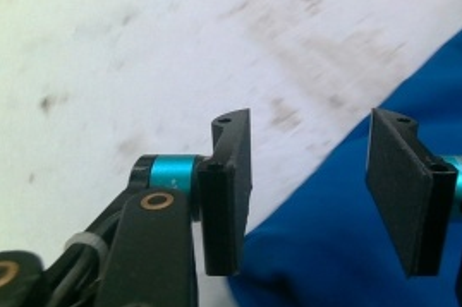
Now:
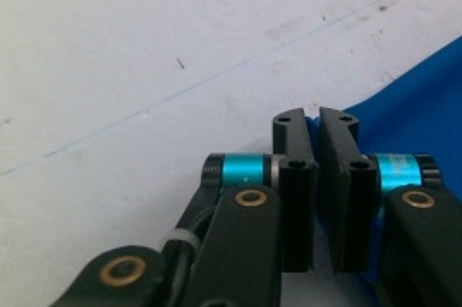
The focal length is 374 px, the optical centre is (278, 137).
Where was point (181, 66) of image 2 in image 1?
out of view
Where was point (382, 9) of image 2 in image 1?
[126, 21]
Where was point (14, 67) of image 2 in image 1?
out of view
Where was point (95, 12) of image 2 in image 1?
out of view
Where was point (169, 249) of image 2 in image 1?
on the gripper
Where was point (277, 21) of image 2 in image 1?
[35, 37]
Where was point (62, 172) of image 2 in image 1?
out of view
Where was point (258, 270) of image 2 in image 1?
on the gripper
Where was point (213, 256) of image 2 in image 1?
on the gripper
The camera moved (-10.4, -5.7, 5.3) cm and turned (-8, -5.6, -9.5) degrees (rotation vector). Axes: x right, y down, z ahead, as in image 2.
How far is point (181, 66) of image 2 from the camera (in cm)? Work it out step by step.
In image 1: out of view, so can't triangulate
Estimated depth ≈ 14.0 cm
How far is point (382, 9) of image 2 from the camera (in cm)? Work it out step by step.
In image 1: (126, 21)
Lens distortion: small
With the camera's turn undone = (126, 21) rotated by (8, 5.6, 9.5) degrees = (185, -56)
Parallax in x = 185 − 382 = -197 px
Pixels from centre = 185 − 278 = -93 px
Depth = (focal length × move right − pixels from centre × move ahead) / parallax = (374 × (-10.4) − (-93) × 5.3) / (-197) = (-3889.6 − (-492.9)) / (-197) = -3396.7 / (-197) = 17.2 cm
